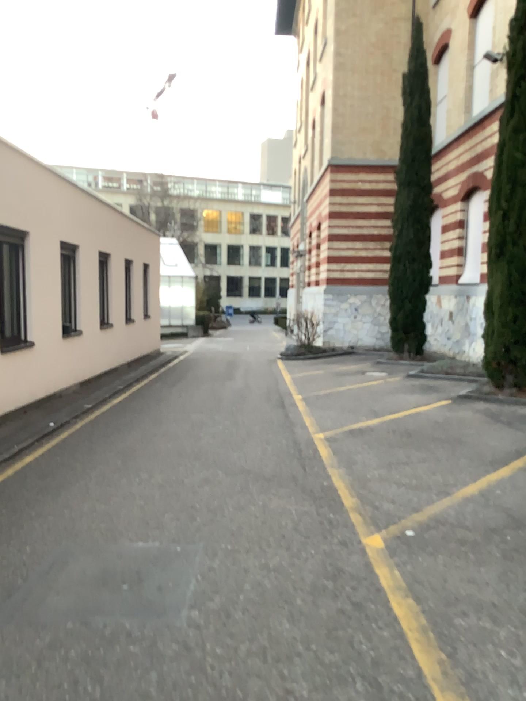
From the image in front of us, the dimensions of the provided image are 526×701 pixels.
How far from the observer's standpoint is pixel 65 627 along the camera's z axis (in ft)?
9.57

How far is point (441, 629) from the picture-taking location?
9.45ft

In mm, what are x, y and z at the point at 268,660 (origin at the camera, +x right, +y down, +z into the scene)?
(31, 1479, 2676)

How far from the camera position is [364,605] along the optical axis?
3.12 meters

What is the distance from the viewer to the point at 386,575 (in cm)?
345

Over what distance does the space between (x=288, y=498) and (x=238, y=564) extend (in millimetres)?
1180

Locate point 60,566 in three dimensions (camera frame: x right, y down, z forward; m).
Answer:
(-1.26, 1.41, 3.60)

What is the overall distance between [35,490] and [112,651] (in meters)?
2.47

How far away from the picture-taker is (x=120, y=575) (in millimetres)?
3488

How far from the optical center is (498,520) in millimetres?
4250

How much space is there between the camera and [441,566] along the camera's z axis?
11.7 feet

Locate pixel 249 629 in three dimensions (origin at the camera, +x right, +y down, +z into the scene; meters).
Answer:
(-0.06, 1.46, 2.91)

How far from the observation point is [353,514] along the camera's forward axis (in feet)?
14.3

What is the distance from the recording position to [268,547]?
388cm
